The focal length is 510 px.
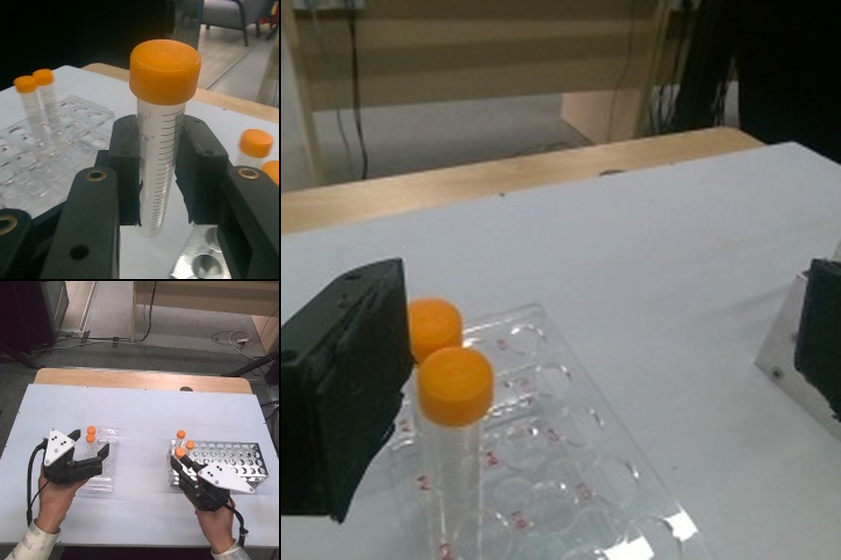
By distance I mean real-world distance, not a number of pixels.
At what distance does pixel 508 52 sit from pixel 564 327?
1.435m

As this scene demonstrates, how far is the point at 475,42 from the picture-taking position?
149.6 centimetres

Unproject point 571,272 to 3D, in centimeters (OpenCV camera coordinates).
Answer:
(0.8, -0.6, 38.0)

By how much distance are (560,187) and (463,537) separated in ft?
1.196

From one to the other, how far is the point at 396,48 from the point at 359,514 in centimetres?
145.0

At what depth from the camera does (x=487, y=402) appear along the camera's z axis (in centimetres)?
14.1

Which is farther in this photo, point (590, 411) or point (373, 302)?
point (590, 411)

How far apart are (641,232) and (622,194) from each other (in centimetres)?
6.4

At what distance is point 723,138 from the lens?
669mm

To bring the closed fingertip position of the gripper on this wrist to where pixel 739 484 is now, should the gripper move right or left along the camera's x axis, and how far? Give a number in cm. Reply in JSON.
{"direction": "right", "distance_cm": 8.3}

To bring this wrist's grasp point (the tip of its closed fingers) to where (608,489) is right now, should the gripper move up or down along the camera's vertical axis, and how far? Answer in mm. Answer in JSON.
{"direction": "down", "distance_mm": 70}

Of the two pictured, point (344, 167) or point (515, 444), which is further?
point (344, 167)

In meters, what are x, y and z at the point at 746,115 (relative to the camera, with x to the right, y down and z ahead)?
(0.549, -0.487, 1.508)

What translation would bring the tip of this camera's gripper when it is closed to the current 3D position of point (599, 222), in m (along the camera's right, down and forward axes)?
(0.025, -0.051, 0.328)

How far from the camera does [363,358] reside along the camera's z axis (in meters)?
0.077

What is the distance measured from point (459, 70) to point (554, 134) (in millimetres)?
803

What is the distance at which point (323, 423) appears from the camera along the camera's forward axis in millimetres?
66

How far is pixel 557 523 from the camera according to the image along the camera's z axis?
0.163 metres

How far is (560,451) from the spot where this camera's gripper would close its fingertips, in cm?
9.4

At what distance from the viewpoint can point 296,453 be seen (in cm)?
6.7

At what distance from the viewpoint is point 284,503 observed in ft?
0.228

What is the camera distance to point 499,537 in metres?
0.157

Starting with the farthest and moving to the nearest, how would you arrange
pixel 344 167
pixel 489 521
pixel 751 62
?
pixel 344 167 → pixel 751 62 → pixel 489 521

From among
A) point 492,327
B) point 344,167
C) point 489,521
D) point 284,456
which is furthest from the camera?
point 344,167

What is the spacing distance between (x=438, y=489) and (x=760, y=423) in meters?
0.200

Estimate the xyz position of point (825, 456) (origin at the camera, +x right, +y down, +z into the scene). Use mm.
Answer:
(144, 96, 277)

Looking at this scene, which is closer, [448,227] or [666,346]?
[666,346]
